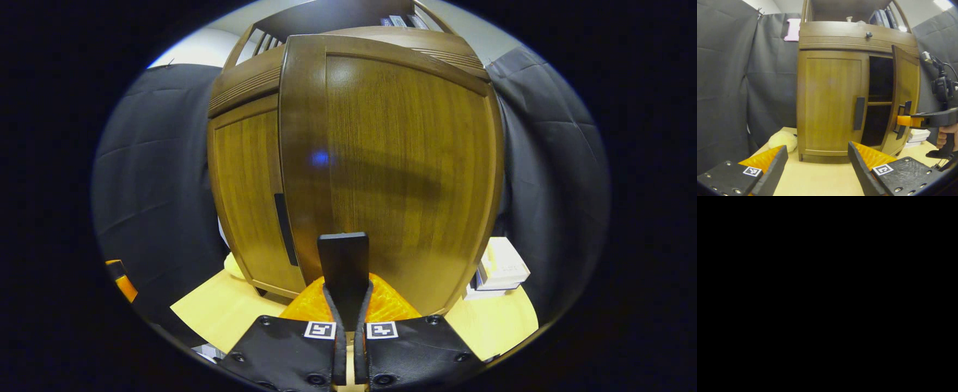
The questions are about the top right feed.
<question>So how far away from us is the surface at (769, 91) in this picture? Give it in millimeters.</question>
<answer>928mm.</answer>
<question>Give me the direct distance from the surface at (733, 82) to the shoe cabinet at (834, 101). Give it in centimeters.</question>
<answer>Roughly 80.0cm.</answer>
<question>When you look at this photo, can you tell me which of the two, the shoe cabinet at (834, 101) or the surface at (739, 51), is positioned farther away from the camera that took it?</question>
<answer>The surface at (739, 51) sits farther back.</answer>
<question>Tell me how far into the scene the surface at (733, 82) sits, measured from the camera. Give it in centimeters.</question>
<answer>Estimated at 66.1cm.</answer>
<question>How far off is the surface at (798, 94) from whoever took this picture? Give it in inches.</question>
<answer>Depth: 16.7in.</answer>
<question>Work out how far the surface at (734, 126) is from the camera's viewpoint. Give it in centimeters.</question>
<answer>66.6cm or so.</answer>
